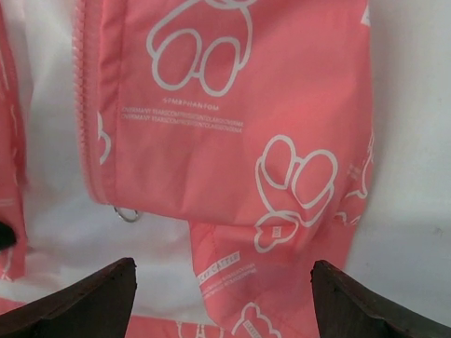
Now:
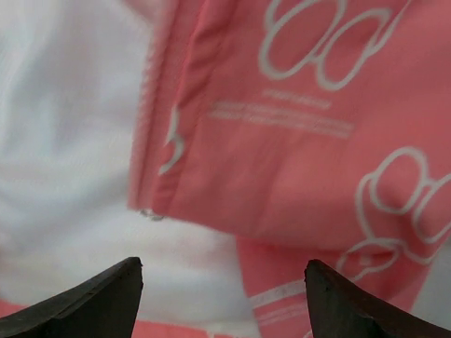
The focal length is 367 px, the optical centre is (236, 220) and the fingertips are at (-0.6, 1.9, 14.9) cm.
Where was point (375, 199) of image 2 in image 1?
[267, 178]
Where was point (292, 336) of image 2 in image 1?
[229, 307]
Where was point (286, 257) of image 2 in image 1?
[219, 236]
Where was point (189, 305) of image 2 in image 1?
[160, 296]
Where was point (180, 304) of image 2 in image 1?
[153, 296]
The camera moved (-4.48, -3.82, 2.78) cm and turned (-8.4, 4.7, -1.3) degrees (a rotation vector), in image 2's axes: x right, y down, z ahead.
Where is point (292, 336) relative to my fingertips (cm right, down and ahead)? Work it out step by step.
In image 1: (229, 307)
Lens distortion: small
Without the rotation = (229, 307) rotated by (8.4, -4.7, 1.3) degrees = (198, 251)
Disparity in x = 198 - 292 = -94 px
Pixels from centre = 198 - 236 = -38 px
Depth = (focal length · move right - pixels from centre · move ahead) / disparity = (367 · (-4.48) - (-38) · 2.78) / (-94) = (-1644.16 - (-105.64)) / (-94) = -1538.52 / (-94) = 16.4 cm
Right of the camera = (x - centre x) · depth / focal length = (292 - 236) · 16.4 / 367 = 2.5 cm
Down from the camera = (y - centre y) · depth / focal length = (336 - 220) · 16.4 / 367 = 5.2 cm
Offset = (right, down, depth) - fingertips = (2.5, 5.2, 16.4) - (-0.6, 1.9, 14.9) = (3.1, 3.3, 1.5) cm
Between the fingers? no
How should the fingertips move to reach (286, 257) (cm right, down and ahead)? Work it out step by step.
In image 1: (219, 236)
Lens distortion: small
Without the rotation = (219, 236) rotated by (8.4, -4.7, 1.3) degrees = (189, 181)
Disparity in x = 189 - 286 = -97 px
Pixels from centre = 189 - 236 = -47 px
Depth = (focal length · move right - pixels from centre · move ahead) / disparity = (367 · (-4.48) - (-47) · 2.78) / (-97) = (-1644.16 - (-130.66)) / (-97) = -1513.5 / (-97) = 15.6 cm
Right of the camera = (x - centre x) · depth / focal length = (286 - 236) · 15.6 / 367 = 2.1 cm
Down from the camera = (y - centre y) · depth / focal length = (257 - 220) · 15.6 / 367 = 1.6 cm
Offset = (right, down, depth) - fingertips = (2.1, 1.6, 15.6) - (-0.6, 1.9, 14.9) = (2.7, -0.3, 0.7) cm
Between the fingers? maybe
